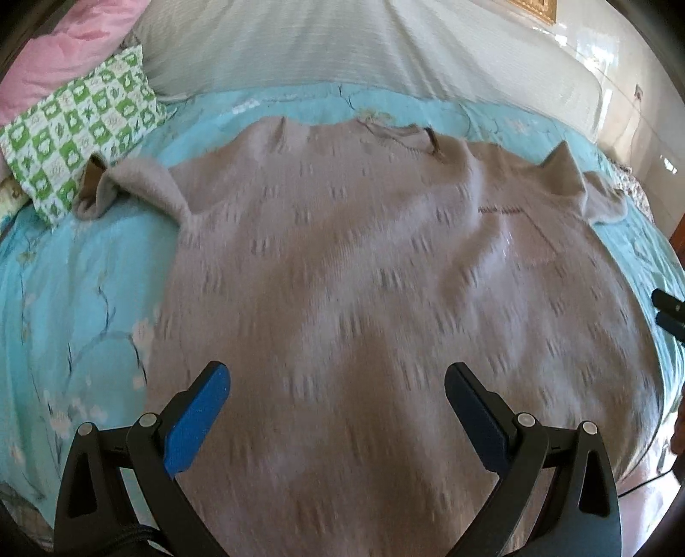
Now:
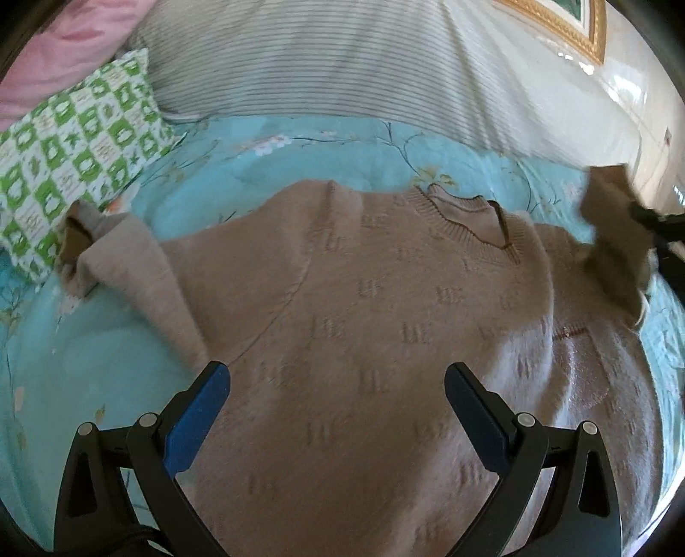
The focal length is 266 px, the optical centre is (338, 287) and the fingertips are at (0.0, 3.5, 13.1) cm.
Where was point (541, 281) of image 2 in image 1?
[463, 169]
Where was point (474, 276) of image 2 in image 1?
[397, 165]
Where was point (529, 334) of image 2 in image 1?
[446, 193]
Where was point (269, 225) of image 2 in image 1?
[238, 145]
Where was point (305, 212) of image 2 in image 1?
[264, 135]
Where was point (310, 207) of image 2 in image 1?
[267, 132]
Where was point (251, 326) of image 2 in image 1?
[224, 196]
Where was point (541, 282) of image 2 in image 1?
[463, 169]
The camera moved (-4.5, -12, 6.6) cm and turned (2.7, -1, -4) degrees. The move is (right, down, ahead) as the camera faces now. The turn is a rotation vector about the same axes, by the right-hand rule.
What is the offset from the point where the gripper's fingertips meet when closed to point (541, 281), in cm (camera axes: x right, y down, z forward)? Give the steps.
Same point in image 1: (463, 169)
Lens distortion: too large to triangulate
Depth ≈ 23.0 cm
Right of the camera ≈ 22.4 cm
Down from the camera ≈ -0.7 cm
From the fingertips = (right, down, depth) − fingertips = (22.4, -0.7, 23.0) − (0.0, 3.5, 13.1) = (22.4, -4.2, 9.9) cm
Would closing now pinch that exact spot? no
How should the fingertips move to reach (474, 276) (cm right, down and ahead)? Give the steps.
Same point in image 1: (397, 165)
Lens distortion: too large to triangulate
Depth ≈ 23.4 cm
Right of the camera ≈ 13.2 cm
Down from the camera ≈ -1.1 cm
From the fingertips = (right, down, depth) − fingertips = (13.2, -1.1, 23.4) − (0.0, 3.5, 13.1) = (13.2, -4.6, 10.3) cm
Would closing now pinch that exact spot? no
